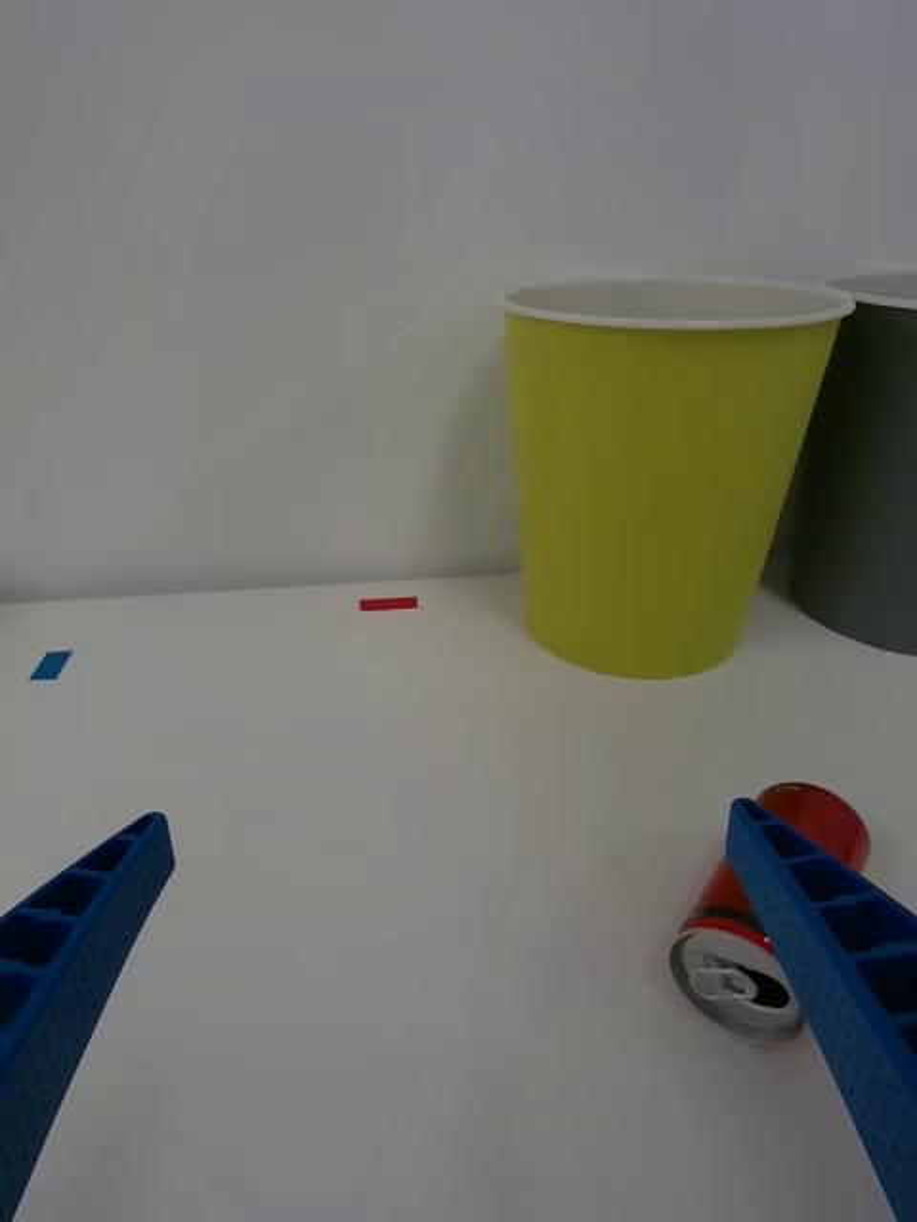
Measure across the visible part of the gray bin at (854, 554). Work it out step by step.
Actual size ≈ 26.0 cm
Edges: (853, 277), (853, 636)
Size in the image = 636 - 277 = 359 px
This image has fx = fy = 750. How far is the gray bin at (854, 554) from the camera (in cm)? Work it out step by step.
Distance = focal length * actual size / size in the image = 750 * 26.0 / 359 = 54.3 cm
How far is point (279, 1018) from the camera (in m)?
0.30
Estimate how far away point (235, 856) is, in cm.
37.2
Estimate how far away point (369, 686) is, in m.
0.50
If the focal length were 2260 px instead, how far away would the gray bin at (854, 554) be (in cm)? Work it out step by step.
Distance = focal length * actual size / size in the image = 2260 * 26.0 / 359 = 163.7 cm
